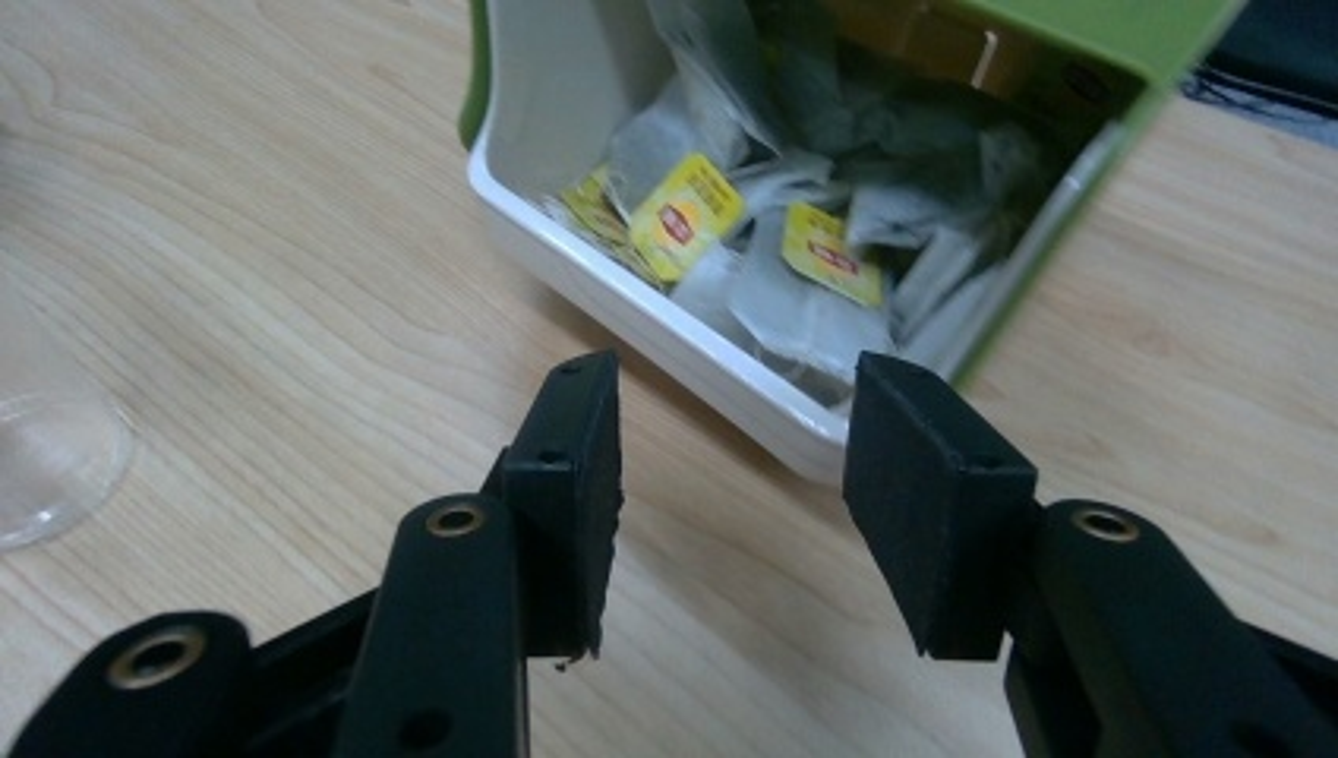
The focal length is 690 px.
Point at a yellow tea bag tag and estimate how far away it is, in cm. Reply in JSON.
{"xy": [689, 213], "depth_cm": 19.4}
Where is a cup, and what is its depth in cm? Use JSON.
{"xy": [67, 440], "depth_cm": 19.4}
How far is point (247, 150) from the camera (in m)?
0.280
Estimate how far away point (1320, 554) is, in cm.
19.6
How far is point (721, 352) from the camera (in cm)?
14.7
